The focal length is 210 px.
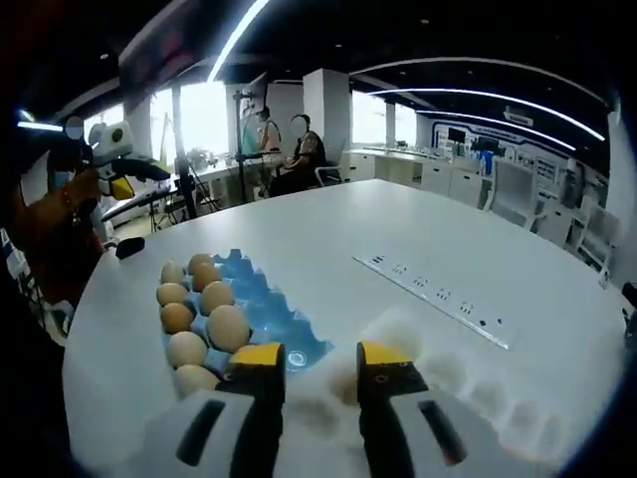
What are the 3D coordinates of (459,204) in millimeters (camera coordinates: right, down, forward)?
(511, -150, 645)

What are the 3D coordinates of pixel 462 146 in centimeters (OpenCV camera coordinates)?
(367.2, -256.8, 410.8)

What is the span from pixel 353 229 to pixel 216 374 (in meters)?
0.382

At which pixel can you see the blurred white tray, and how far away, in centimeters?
(468, 390), 10.6 centimeters

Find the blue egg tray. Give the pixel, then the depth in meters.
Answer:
[267, 297], 0.226 meters

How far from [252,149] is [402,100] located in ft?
19.391

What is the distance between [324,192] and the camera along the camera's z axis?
743mm

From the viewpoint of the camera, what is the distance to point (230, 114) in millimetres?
3334

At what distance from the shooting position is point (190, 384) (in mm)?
106

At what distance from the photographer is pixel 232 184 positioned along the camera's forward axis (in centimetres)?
231.3

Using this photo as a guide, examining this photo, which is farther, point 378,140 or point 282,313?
point 378,140

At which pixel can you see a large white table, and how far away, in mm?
(328, 224), 479 mm

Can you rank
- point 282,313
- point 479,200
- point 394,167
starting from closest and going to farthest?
1. point 282,313
2. point 479,200
3. point 394,167

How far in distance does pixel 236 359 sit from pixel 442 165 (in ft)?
8.519

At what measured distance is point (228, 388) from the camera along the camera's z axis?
63 mm

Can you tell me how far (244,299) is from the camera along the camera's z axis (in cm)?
22.8

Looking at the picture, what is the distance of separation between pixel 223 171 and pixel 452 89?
5.320 m

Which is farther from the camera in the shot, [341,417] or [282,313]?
[282,313]

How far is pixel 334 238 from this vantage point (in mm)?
414

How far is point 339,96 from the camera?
138.21 inches
